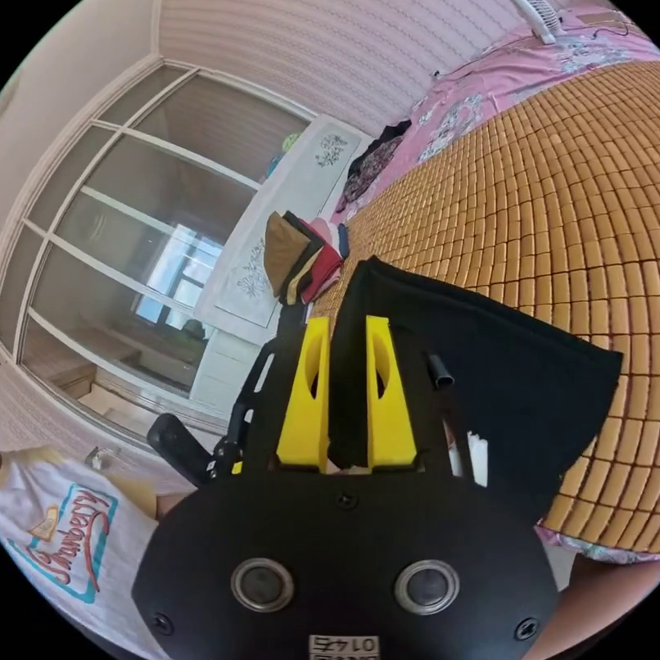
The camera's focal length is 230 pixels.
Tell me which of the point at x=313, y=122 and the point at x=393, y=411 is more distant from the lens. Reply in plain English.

Measured from the camera, the farther of the point at x=313, y=122 and the point at x=393, y=411 is the point at x=313, y=122.

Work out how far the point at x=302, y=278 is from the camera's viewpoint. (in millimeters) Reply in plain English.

Looking through the camera, the point at x=302, y=278 is about 987 mm away.

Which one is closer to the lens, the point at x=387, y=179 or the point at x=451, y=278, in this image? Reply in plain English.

Measured from the camera, the closer of the point at x=387, y=179 and the point at x=451, y=278 is the point at x=451, y=278.

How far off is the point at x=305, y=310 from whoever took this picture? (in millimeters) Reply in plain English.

The z-distance from the camera to the point at x=305, y=310 is 1126 mm.

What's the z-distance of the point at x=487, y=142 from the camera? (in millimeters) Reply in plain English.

Seen from the camera, the point at x=487, y=142 lies at a depth of 393 mm.

